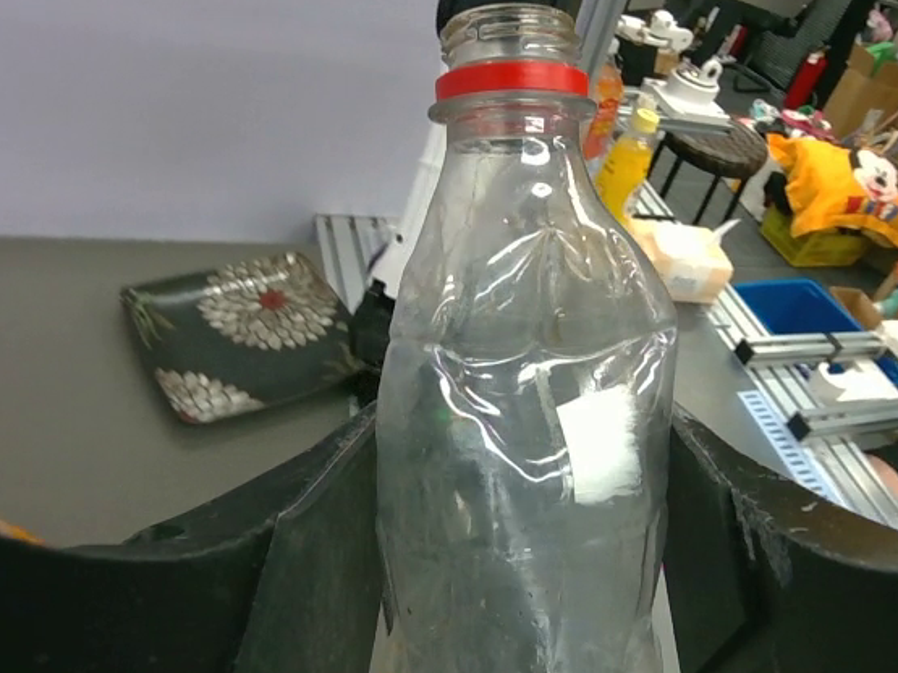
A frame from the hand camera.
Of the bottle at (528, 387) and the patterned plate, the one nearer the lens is the bottle.
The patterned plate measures 20.1 cm across.
